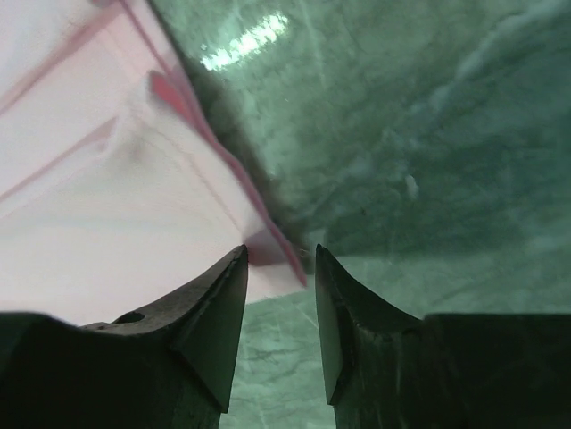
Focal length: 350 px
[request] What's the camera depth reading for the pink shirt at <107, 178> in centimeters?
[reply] 16.0cm
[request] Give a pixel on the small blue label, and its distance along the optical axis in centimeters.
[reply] not visible
